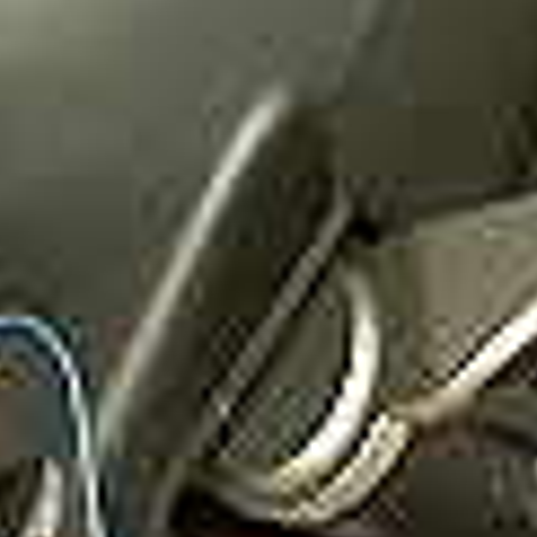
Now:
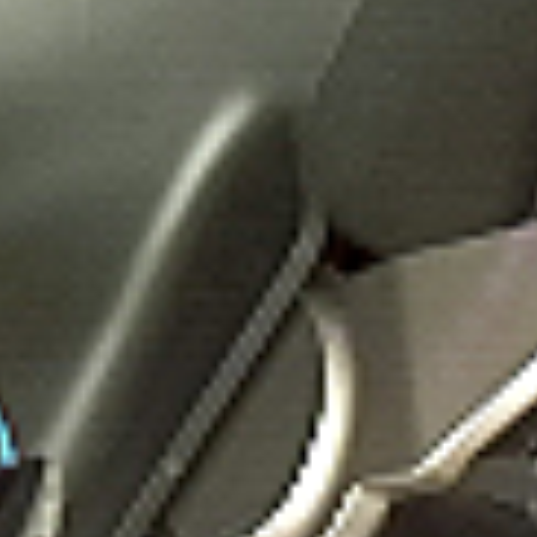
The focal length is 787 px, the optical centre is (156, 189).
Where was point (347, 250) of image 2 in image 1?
[369, 226]
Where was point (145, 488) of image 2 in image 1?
[198, 425]
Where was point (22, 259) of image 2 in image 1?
[92, 229]
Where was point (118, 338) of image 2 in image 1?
[172, 299]
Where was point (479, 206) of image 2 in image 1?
[482, 185]
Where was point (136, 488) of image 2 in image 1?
[189, 426]
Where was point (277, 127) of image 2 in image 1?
[305, 120]
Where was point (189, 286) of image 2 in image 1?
[233, 253]
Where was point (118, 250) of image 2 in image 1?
[173, 222]
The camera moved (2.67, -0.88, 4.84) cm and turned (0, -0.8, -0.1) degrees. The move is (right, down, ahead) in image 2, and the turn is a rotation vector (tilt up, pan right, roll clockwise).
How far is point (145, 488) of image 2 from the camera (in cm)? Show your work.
In image 1: (198, 425)
Lens distortion: small
With the camera's turn undone = (198, 425) rotated by (0, 0.8, 0.1) degrees = (209, 425)
Disparity in x = 209 - 145 = 64 px
Pixels from centre = 209 - 156 = 53 px
Depth = (focal length * move right - pixels from centre * move ahead) / disparity = (787 * 2.67 - 53 * 4.84) / 64 = (2101.29 - 256.52) / 64 = 1844.77 / 64 = 28.8 cm
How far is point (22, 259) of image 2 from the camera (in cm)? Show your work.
In image 1: (92, 229)
Lens distortion: small
With the camera's turn undone = (92, 229) rotated by (0, 0.8, 0.1) degrees = (103, 229)
Disparity in x = 103 - 22 = 81 px
Pixels from centre = 103 - 156 = -53 px
Depth = (focal length * move right - pixels from centre * move ahead) / disparity = (787 * 2.67 - (-53) * 4.84) / 81 = (2101.29 - (-256.52)) / 81 = 2357.81 / 81 = 29.1 cm
